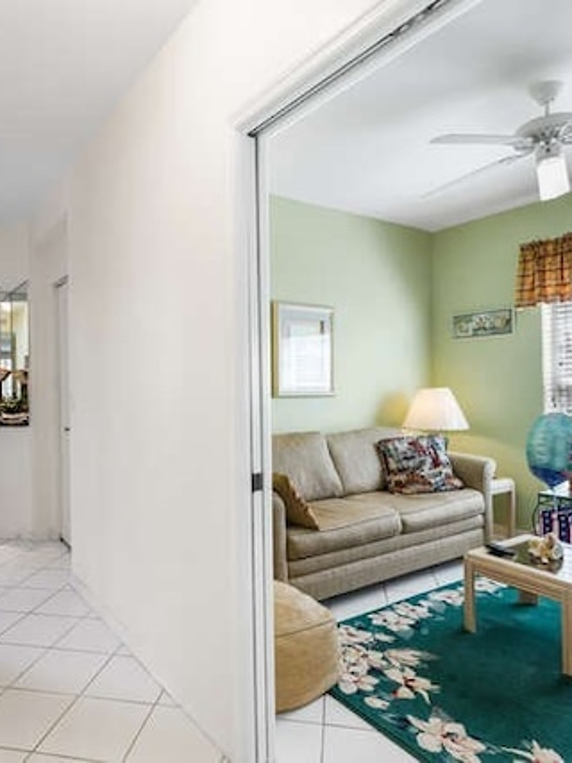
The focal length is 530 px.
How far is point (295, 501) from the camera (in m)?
2.902
